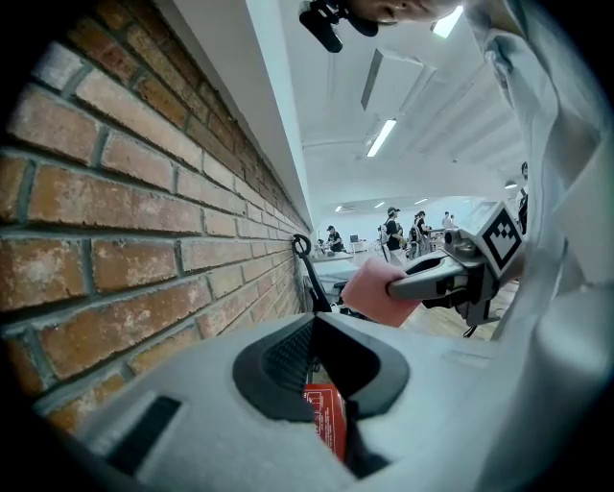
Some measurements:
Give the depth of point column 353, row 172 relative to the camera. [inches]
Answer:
Around 138.7 inches.
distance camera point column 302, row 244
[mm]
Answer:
Around 1153 millimeters.
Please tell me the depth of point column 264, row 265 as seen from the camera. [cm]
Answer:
Around 49.7 centimeters.
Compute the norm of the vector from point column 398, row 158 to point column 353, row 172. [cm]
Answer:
Around 131.6 centimeters.
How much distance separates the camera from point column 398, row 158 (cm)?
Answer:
Around 318.3 centimeters.
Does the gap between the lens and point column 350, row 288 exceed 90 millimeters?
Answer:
Yes.
